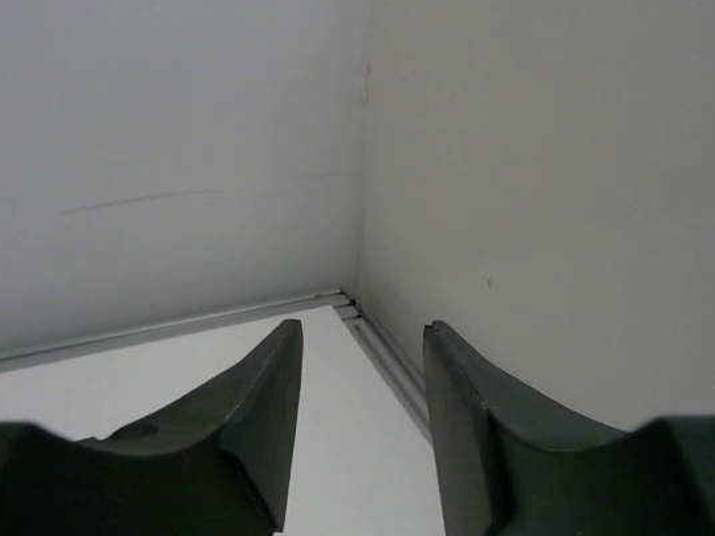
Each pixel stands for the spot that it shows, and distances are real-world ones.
direct distance the spot at (x=329, y=417)–the spot at (x=23, y=244)	37.9 cm
the spot at (x=694, y=24) distance from viewpoint	29.3 cm
larger camera distance the spot at (x=398, y=333) or the spot at (x=195, y=365)	the spot at (x=398, y=333)
viewer distance to the spot at (x=178, y=52)	54.4 cm
